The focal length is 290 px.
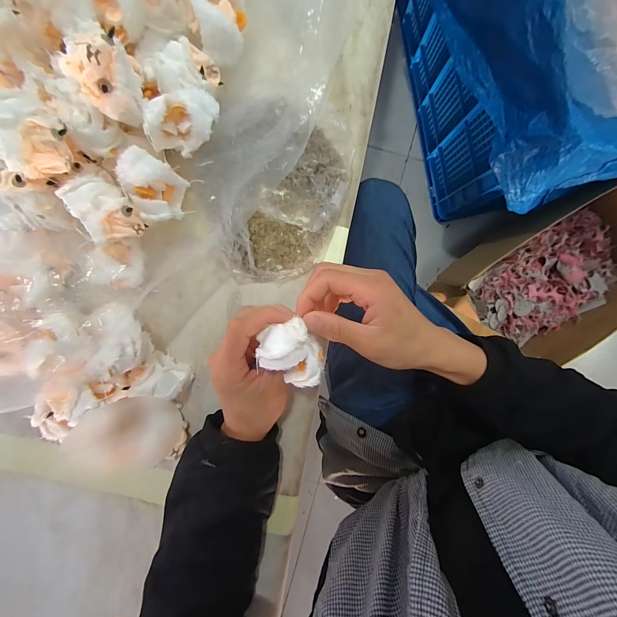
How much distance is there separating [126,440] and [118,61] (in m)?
0.34

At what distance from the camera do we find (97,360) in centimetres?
26.7

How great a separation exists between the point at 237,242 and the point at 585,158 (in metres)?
0.70

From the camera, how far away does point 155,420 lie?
305 mm

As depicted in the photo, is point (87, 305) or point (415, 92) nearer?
point (87, 305)

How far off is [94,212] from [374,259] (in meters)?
0.30

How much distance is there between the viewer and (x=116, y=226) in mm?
262

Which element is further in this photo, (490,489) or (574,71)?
(574,71)

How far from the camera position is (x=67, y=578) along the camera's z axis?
0.34 metres

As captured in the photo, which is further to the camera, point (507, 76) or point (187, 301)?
point (507, 76)

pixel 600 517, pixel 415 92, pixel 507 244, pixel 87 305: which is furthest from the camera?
pixel 415 92

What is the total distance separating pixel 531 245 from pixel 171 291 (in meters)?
0.92

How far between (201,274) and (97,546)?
1.108 feet

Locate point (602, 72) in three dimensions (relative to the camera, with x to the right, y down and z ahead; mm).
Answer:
(446, -359, 445)

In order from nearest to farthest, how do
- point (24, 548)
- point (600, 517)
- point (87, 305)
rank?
point (600, 517), point (87, 305), point (24, 548)

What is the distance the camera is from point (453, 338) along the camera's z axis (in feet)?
0.88

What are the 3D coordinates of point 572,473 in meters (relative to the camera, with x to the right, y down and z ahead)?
(0.241, 0.151, 0.268)

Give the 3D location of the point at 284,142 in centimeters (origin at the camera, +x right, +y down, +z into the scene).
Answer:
(-2.1, -14.1, 24.8)

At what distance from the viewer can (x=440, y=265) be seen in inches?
39.66

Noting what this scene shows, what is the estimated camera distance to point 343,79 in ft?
0.98

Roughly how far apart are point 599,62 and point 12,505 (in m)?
0.98

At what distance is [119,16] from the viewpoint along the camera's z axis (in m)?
0.25

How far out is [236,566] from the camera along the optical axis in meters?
0.28
